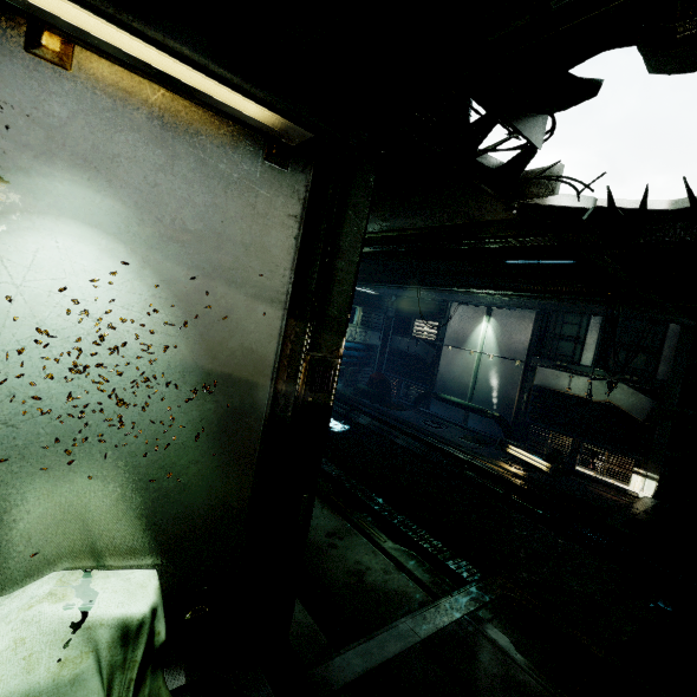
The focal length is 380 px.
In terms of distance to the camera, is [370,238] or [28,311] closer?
[28,311]

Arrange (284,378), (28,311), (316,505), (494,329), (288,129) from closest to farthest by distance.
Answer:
(28,311) → (288,129) → (284,378) → (316,505) → (494,329)

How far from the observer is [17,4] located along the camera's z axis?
1408mm

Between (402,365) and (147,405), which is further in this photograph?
(402,365)

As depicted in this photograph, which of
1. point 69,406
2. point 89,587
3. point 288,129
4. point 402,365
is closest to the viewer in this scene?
point 89,587

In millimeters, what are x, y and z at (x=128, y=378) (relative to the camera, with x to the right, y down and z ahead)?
(-1078, 145, 1896)

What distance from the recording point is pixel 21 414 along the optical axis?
5.23 ft

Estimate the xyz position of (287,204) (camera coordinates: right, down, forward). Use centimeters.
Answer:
(-35, -85, 222)

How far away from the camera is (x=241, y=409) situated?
2.28 meters

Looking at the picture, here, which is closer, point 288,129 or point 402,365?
point 288,129

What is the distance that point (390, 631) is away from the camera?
3.66 meters

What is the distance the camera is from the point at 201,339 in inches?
81.4

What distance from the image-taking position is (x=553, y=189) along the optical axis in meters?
3.45

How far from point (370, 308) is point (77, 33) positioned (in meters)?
15.6

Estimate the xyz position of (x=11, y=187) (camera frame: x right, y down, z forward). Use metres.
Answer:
(-1.33, -0.64, 1.53)

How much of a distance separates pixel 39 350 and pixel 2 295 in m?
0.25

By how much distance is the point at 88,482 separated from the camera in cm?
188

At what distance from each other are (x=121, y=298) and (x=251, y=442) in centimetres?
108

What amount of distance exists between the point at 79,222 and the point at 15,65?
58 cm

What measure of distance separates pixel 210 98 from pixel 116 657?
2375mm

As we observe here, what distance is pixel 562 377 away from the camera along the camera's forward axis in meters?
11.1

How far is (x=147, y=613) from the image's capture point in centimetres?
147

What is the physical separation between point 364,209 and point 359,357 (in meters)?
14.4
